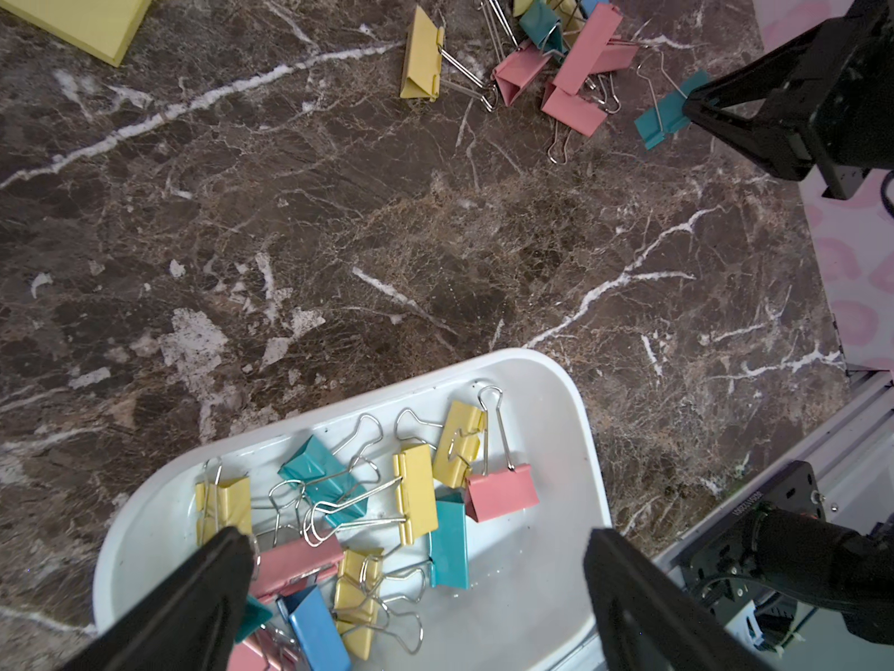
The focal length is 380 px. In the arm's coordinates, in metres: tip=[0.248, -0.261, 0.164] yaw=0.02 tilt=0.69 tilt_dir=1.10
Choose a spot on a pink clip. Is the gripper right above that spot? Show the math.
Pink clip: at (517, 71)
Where the gripper would land: (333, 453)
Offset right in the image ≈ 0.129 m
Offset up in the image ≈ 0.259 m
Image right, in the arm's axes = (cos(yaw), sin(yaw)) = (cos(0.02), sin(0.02)) = (1.000, 0.020)
Image up, in the arm's axes = (-sin(yaw), cos(yaw)) = (-0.020, 1.000)
Move = offset right × image right + offset up × image up = 0.129 × (1.000, 0.020) + 0.259 × (-0.020, 1.000) = (0.124, 0.262) m
Goal = tip + move = (0.248, -0.261) + (0.124, 0.262) = (0.372, 0.001) m
Length of the move = √(0.124² + 0.262²) = 0.290 m
Lined up (within 0.02 m)? 0.290 ≥ 0.02, so no
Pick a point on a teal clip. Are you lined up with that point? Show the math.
Teal clip: at (450, 574)
Where the gripper would land: (333, 453)
Offset right in the image ≈ 0.075 m
Offset up in the image ≈ -0.076 m
Image right, in the arm's axes = (cos(yaw), sin(yaw)) = (cos(0.02), sin(0.02)) = (1.000, 0.020)
Image up, in the arm's axes = (-sin(yaw), cos(yaw)) = (-0.020, 1.000)
Move = offset right × image right + offset up × image up = 0.075 × (1.000, 0.020) + (-0.076) × (-0.020, 1.000) = (0.077, -0.074) m
Goal = tip + move = (0.248, -0.261) + (0.077, -0.074) = (0.325, -0.335) m
Length of the move = √(0.077² + (-0.074)²) = 0.107 m
Lined up (within 0.02 m)? 0.107 ≥ 0.02, so no
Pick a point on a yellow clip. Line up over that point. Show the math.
Yellow clip: at (416, 501)
Where the gripper would land: (333, 453)
Offset right in the image ≈ 0.048 m
Offset up in the image ≈ -0.028 m
Image right, in the arm's axes = (cos(yaw), sin(yaw)) = (cos(0.02), sin(0.02)) = (1.000, 0.020)
Image up, in the arm's axes = (-sin(yaw), cos(yaw)) = (-0.020, 1.000)
Move = offset right × image right + offset up × image up = 0.048 × (1.000, 0.020) + (-0.028) × (-0.020, 1.000) = (0.049, -0.027) m
Goal = tip + move = (0.248, -0.261) + (0.049, -0.027) = (0.297, -0.288) m
Length of the move = √(0.049² + (-0.027)²) = 0.056 m
Lined up already (within 0.02 m)? 0.056 ≥ 0.02, so no
